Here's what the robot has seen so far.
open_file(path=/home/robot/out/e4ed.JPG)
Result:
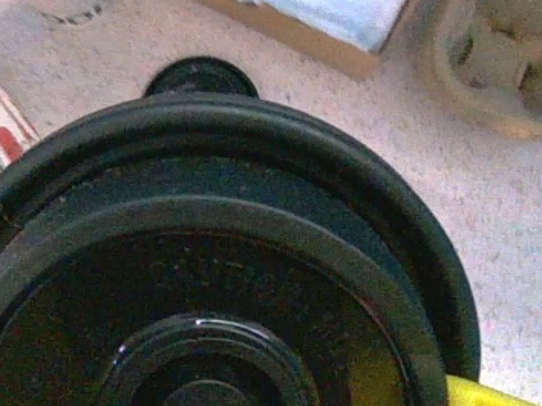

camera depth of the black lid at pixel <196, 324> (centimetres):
7.7
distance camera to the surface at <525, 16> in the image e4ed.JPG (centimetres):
42.8
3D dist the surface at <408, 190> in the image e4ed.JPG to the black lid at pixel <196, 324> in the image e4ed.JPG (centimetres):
3.8
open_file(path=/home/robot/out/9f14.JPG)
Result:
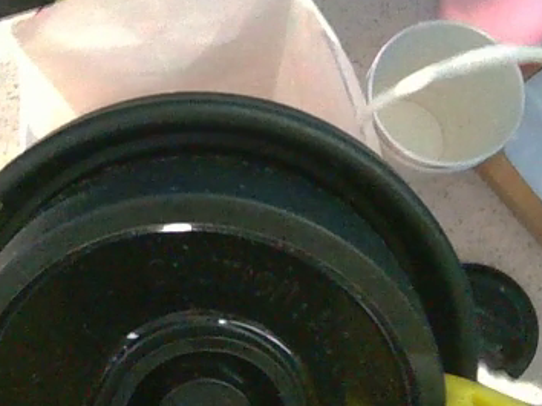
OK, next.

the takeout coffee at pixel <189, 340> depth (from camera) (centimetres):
7.6
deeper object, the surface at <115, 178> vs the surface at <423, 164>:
surface at <423, 164>
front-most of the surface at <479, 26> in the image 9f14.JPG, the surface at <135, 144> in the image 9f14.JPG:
surface at <135, 144> in the image 9f14.JPG
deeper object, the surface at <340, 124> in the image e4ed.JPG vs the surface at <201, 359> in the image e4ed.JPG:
surface at <340, 124> in the image e4ed.JPG
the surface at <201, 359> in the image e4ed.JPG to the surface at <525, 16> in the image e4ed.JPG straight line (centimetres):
41.9
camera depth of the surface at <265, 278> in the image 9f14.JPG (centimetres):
7.7
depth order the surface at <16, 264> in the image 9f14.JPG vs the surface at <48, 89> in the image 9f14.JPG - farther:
surface at <48, 89> in the image 9f14.JPG
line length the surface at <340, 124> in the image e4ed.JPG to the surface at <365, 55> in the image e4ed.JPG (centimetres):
6.3
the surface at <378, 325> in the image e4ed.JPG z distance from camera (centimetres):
8.1
